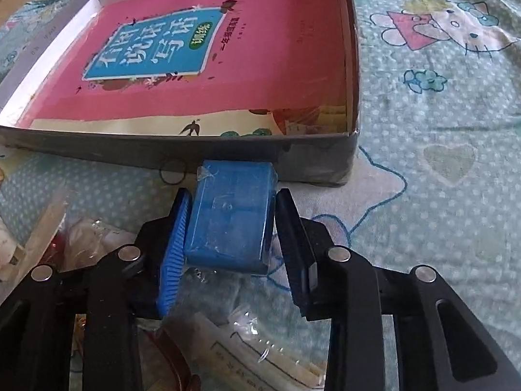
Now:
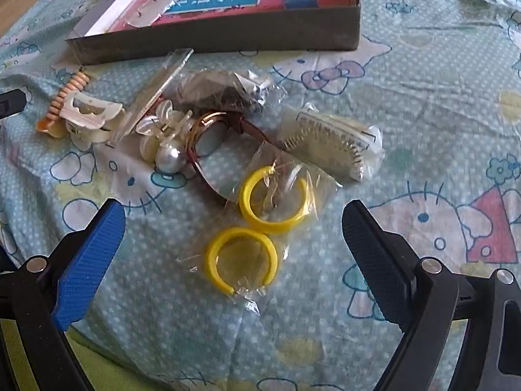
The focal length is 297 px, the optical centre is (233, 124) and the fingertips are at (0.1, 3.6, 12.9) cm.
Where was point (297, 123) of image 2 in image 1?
[211, 356]
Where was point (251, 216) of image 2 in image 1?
out of view
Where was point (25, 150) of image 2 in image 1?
out of view
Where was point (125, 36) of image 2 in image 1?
[27, 135]
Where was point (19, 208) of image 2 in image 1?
out of view
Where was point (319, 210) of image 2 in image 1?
out of view
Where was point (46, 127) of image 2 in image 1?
out of view
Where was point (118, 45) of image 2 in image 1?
[24, 140]
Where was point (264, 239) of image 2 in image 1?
out of view
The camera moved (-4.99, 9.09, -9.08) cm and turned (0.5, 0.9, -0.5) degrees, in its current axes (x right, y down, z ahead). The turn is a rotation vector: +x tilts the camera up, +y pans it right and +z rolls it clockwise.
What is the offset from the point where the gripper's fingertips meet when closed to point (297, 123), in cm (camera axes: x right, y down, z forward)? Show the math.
In image 1: (211, 356)
Lens distortion: too large to triangulate
Depth ≈ 17.9 cm
Right of the camera = (x − centre x) × depth ÷ focal length = (297 − 233) × 17.9 ÷ 297 = 3.9 cm
Down from the camera = (y − centre y) × depth ÷ focal length = (123 − 124) × 17.9 ÷ 297 = -0.1 cm
Offset = (right, down, depth) − fingertips = (3.9, -0.1, 17.9) − (0.1, 3.6, 12.9) = (3.8, -3.7, 5.0) cm
Would the fingertips close on that exact spot? no
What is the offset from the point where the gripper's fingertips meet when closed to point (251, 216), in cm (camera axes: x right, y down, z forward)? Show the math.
In image 1: out of view, so can't triangulate
Depth ≈ 14.4 cm
Right of the camera ≈ 0.9 cm
Down from the camera ≈ 4.7 cm
Offset = (right, down, depth) − fingertips = (0.9, 4.7, 14.4) − (0.1, 3.6, 12.9) = (0.8, 1.1, 1.5) cm
Would the fingertips close on that exact spot? maybe
